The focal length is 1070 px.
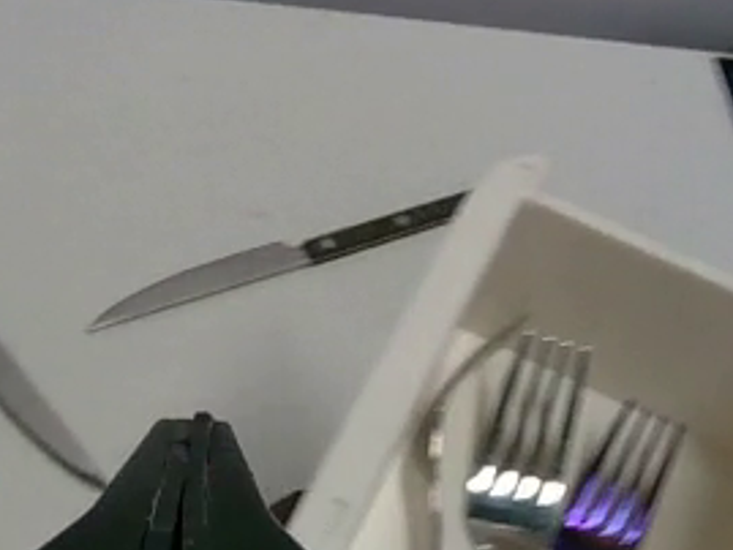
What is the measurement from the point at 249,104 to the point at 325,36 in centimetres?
7.9

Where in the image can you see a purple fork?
(611, 513)

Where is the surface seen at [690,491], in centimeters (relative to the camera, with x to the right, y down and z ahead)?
(9.8, 6.7, 33.6)

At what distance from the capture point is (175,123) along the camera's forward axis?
1.938 ft

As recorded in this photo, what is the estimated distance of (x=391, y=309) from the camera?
0.554m

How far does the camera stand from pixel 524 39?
2.297 feet

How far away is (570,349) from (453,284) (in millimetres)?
75

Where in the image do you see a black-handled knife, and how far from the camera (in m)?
(292, 260), 0.554 m

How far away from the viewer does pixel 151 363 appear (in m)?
0.501

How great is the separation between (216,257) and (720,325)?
29.1cm

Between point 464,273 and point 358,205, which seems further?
point 358,205

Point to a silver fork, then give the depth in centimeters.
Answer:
[524, 456], 32.9 centimeters

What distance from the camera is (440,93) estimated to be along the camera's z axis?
65.3 cm

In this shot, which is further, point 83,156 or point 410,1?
point 410,1

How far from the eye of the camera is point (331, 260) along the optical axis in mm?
561

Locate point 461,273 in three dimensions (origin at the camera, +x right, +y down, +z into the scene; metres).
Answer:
(0.024, 0.000, 0.286)

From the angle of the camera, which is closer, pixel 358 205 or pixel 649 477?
pixel 649 477

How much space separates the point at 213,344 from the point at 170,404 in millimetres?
40

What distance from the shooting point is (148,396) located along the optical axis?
0.490 m

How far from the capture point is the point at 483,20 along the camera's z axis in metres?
0.730
